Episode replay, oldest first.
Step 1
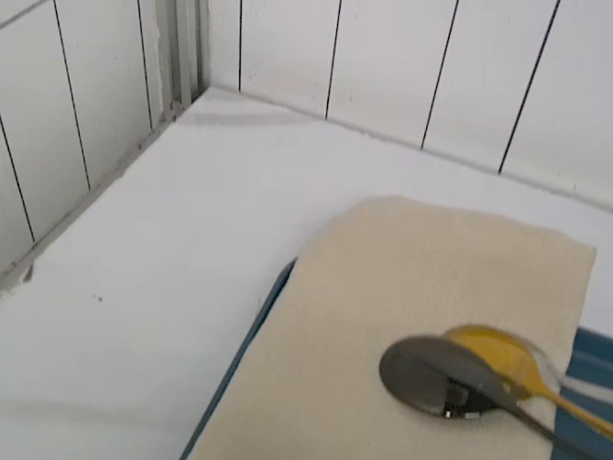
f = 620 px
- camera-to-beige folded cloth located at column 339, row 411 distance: 0.28 metres
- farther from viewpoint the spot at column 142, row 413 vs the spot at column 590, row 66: the spot at column 590, row 66
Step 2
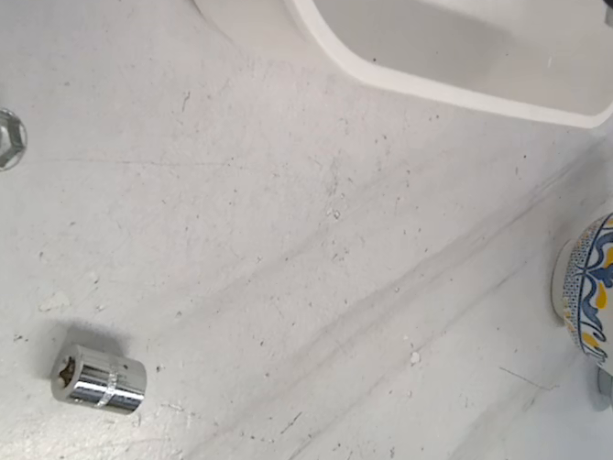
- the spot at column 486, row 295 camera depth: 0.40 metres
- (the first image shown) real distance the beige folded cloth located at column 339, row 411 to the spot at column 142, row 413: 0.09 metres
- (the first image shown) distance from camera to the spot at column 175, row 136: 0.45 metres
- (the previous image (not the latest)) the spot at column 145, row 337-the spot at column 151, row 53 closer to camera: the spot at column 145, row 337
